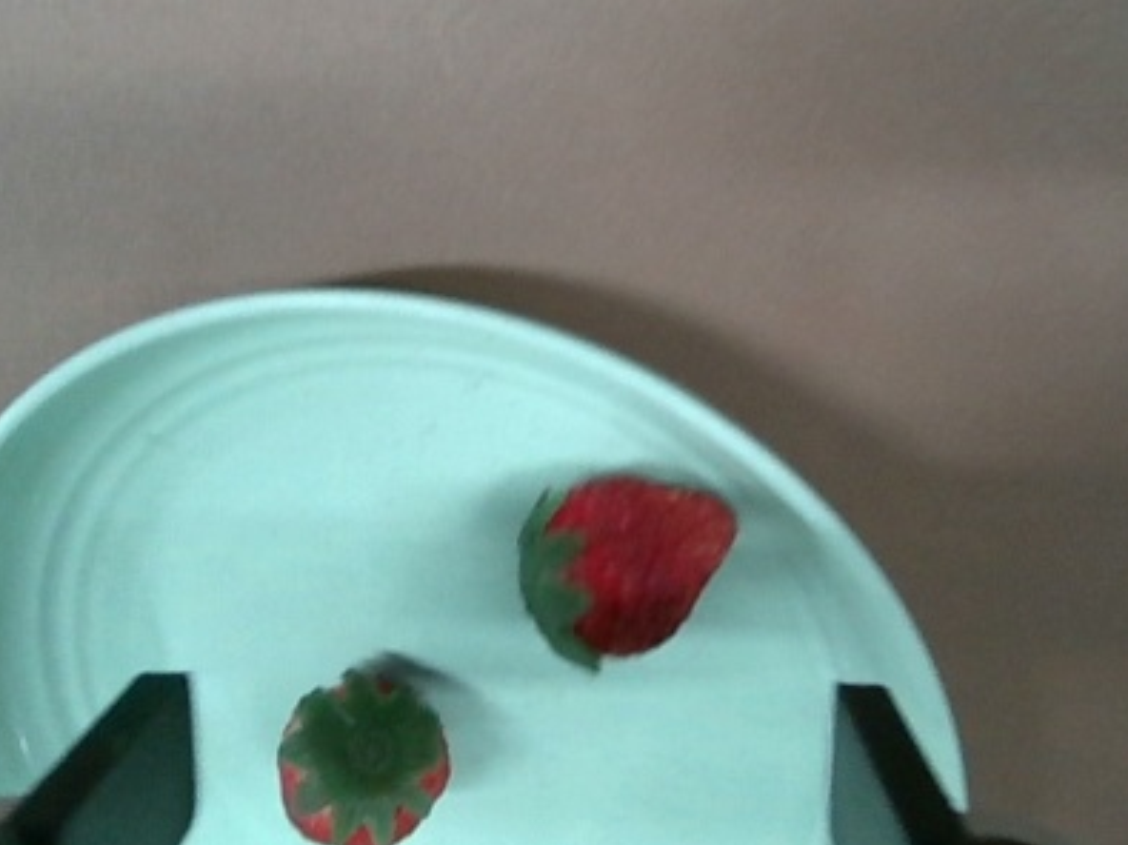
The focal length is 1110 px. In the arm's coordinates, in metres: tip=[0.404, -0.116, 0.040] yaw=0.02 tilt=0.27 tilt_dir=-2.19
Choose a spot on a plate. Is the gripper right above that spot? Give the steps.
Plate: at (267, 489)
Going straight down, the gripper lands at: (541, 663)
Error right in the picture ≈ -0.058 m
Error up in the picture ≈ 0.018 m
Picture right, in the arm's axes = (cos(yaw), sin(yaw)) = (cos(0.02), sin(0.02)) = (1.000, 0.020)
Picture up, in the arm's axes = (-sin(yaw), cos(yaw)) = (-0.020, 1.000)
Move = error right × picture right + error up × picture up = -0.058 × (1.000, 0.020) + 0.018 × (-0.020, 1.000) = (-0.058, 0.017) m
Goal = tip + move = (0.404, -0.116) + (-0.058, 0.017) = (0.346, -0.099) m
Distance to move = √((-0.058)² + 0.017²) = 0.060 m
Lined up (within 0.02 m)? 0.060 ≥ 0.02, so no
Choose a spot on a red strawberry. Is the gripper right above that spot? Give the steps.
Red strawberry: at (621, 552)
Going straight down, the gripper lands at: (541, 663)
Error right in the picture ≈ 0.013 m
Error up in the picture ≈ 0.022 m
Picture right, in the arm's axes = (cos(yaw), sin(yaw)) = (cos(0.02), sin(0.02)) = (1.000, 0.020)
Picture up, in the arm's axes = (-sin(yaw), cos(yaw)) = (-0.020, 1.000)
Move = error right × picture right + error up × picture up = 0.013 × (1.000, 0.020) + 0.022 × (-0.020, 1.000) = (0.013, 0.022) m
Goal = tip + move = (0.404, -0.116) + (0.013, 0.022) = (0.417, -0.094) m
Distance to move = √(0.013² + 0.022²) = 0.026 m
Lined up (within 0.02 m)? 0.026 ≥ 0.02, so no
